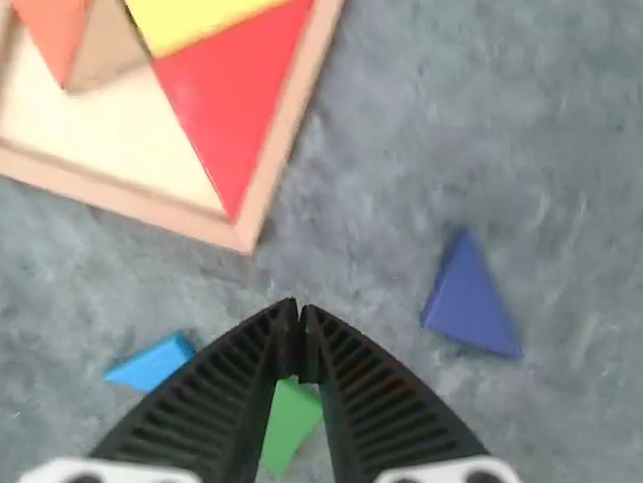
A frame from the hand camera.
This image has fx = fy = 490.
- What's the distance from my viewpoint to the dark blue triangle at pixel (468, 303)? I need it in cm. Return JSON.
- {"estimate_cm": 20.9}
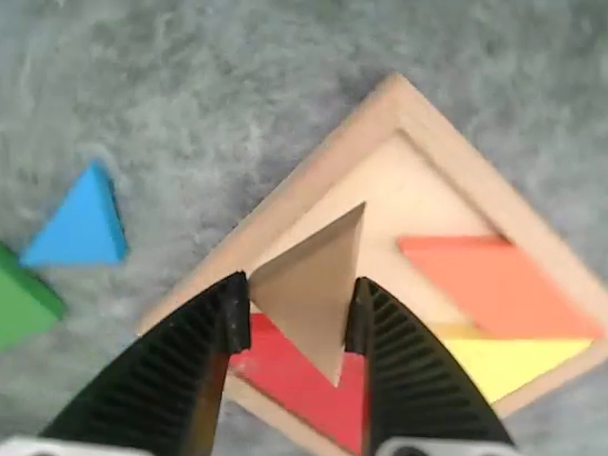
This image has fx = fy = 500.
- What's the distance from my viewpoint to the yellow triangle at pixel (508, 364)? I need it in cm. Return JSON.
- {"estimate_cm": 17.8}
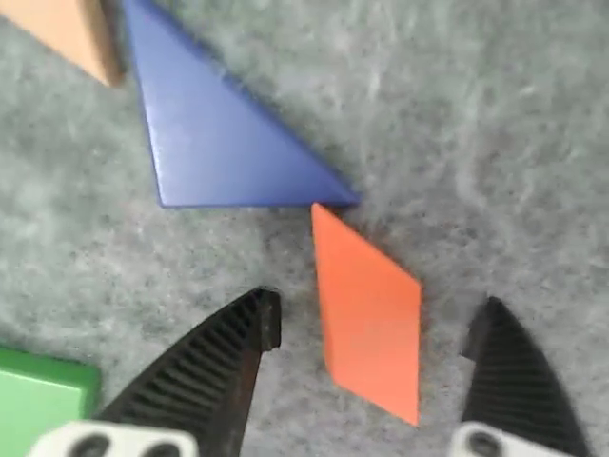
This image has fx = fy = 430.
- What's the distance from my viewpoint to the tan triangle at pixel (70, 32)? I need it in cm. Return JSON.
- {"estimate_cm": 8.9}
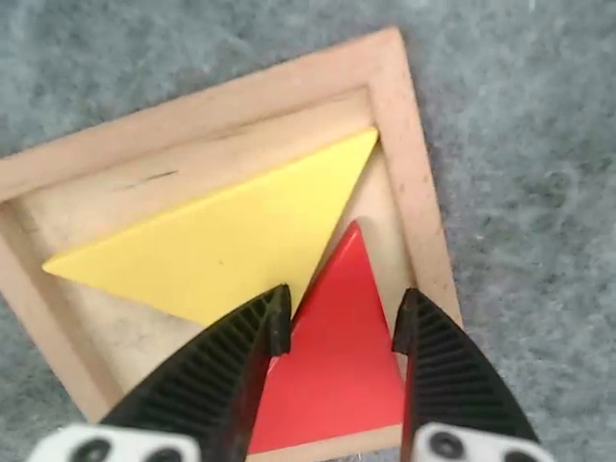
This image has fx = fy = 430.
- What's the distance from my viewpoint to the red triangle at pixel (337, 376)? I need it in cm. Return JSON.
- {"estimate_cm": 13.2}
